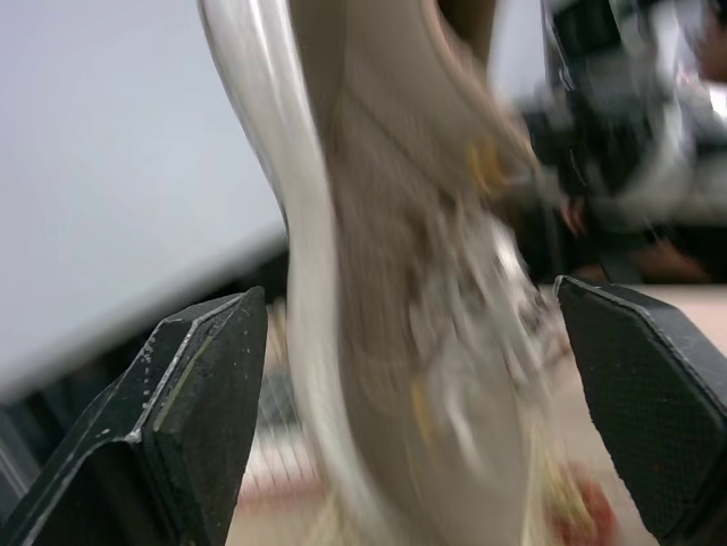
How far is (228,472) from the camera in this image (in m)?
0.075

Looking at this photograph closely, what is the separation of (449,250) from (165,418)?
0.105 metres

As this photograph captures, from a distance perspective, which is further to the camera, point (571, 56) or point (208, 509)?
point (571, 56)

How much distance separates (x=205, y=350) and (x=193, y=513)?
0.023m

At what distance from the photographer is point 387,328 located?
0.449 feet

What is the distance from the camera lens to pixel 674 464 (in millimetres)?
64

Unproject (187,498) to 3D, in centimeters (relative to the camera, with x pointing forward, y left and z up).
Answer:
(6.1, 2.5, -3.2)

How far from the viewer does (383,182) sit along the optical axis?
0.433 feet

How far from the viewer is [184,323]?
2.90 inches

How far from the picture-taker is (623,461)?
0.259 ft

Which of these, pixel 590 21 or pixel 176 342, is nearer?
pixel 176 342

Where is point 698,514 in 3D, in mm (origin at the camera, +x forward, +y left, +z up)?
(61, -45, -34)

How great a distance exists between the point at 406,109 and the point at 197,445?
0.320 feet

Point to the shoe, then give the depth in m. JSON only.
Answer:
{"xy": [397, 342], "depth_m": 0.137}

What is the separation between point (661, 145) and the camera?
0.690ft

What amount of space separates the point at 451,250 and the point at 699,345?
0.278ft

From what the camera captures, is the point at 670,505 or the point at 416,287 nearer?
the point at 670,505

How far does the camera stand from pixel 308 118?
104 millimetres
